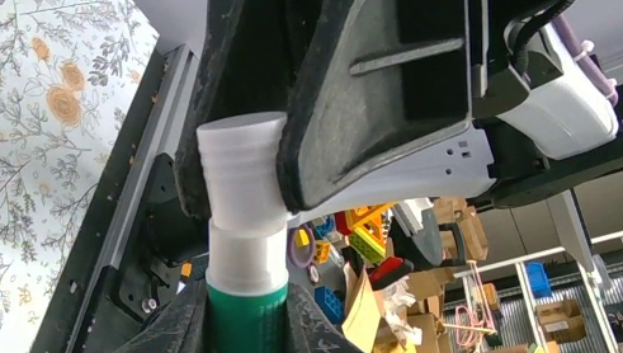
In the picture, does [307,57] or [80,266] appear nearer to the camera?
[307,57]

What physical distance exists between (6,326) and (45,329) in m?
0.036

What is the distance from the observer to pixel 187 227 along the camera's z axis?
51.1 centimetres

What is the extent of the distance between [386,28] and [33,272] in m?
0.359

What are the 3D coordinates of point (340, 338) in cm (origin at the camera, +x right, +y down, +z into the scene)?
(0.5, 3.0, 10.0)

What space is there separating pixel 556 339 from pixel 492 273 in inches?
28.31

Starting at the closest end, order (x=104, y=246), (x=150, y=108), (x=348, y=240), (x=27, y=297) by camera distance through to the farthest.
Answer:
(x=27, y=297) → (x=104, y=246) → (x=150, y=108) → (x=348, y=240)

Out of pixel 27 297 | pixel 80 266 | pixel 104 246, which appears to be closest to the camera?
pixel 27 297

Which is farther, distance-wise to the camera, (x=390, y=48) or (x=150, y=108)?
(x=150, y=108)

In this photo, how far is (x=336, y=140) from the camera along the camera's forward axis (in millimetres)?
120

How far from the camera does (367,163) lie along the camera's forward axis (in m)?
0.131

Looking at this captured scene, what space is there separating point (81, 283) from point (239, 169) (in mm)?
393

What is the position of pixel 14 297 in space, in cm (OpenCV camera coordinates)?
(-21.8, 8.8, 37.3)

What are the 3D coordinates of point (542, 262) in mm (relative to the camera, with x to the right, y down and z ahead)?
(1727, 657, 4273)

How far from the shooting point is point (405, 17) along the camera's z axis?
15.7 centimetres

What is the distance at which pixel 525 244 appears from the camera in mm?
4886

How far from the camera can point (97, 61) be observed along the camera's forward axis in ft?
1.843

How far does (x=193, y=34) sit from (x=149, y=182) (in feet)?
0.900

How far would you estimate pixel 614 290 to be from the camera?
395.7 centimetres

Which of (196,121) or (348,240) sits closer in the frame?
(196,121)

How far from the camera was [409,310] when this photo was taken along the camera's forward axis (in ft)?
11.730

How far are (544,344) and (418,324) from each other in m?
0.953

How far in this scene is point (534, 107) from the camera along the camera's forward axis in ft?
1.291
